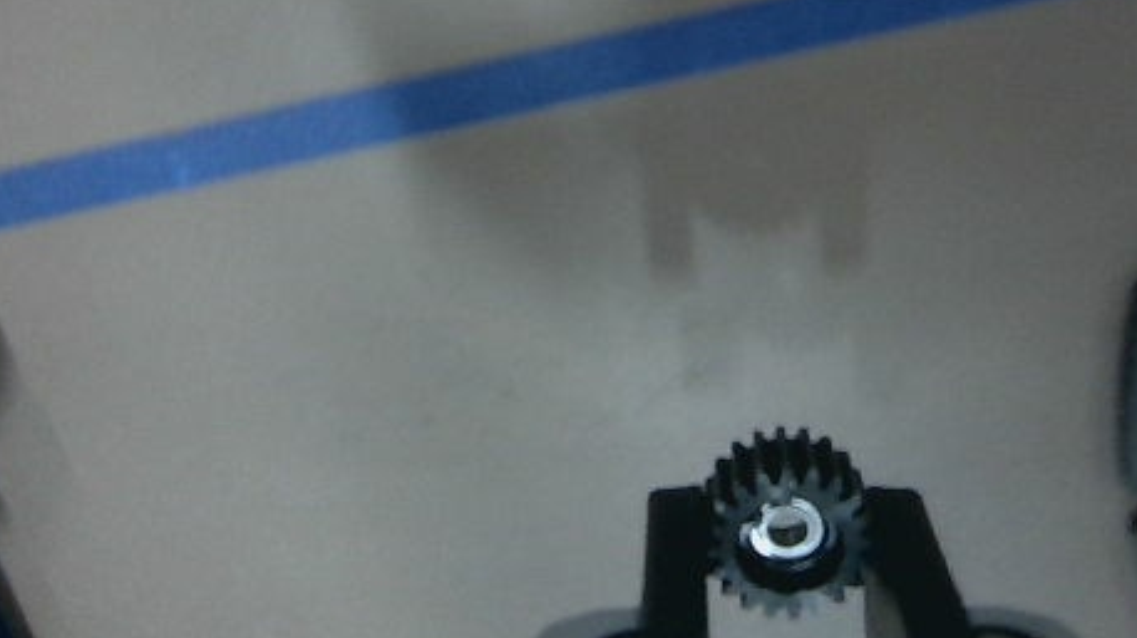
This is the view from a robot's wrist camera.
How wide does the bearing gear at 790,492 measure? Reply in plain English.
I'd say 1.9 cm.
